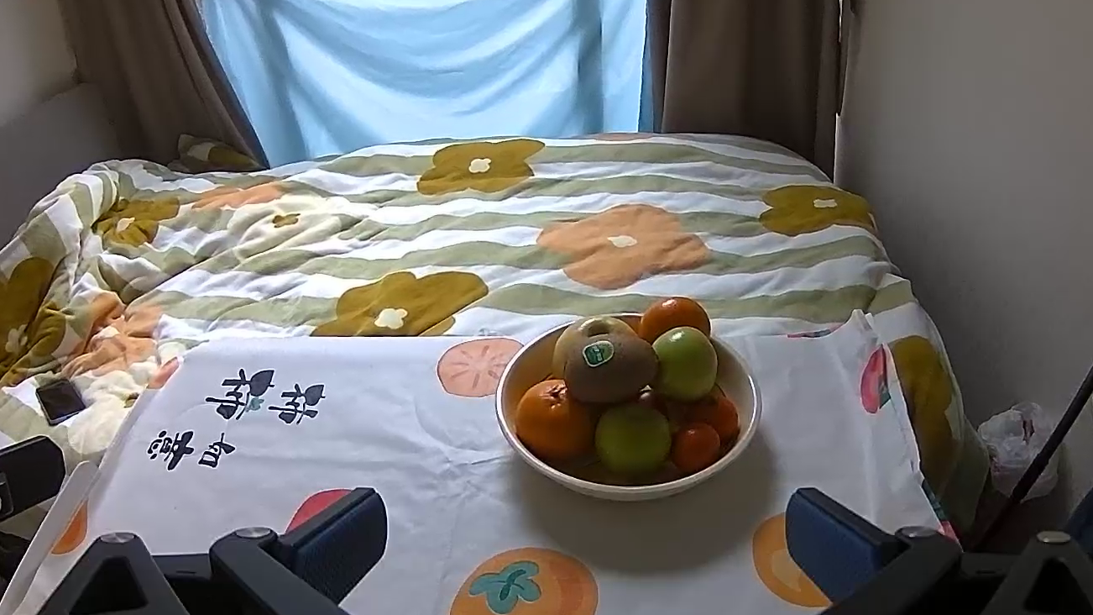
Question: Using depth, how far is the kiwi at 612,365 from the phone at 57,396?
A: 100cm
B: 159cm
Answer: A: 100cm

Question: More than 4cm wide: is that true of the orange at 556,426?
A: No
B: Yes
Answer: B: Yes

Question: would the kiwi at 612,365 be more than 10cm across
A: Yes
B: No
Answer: B: No

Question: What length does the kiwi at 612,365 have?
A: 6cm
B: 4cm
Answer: A: 6cm

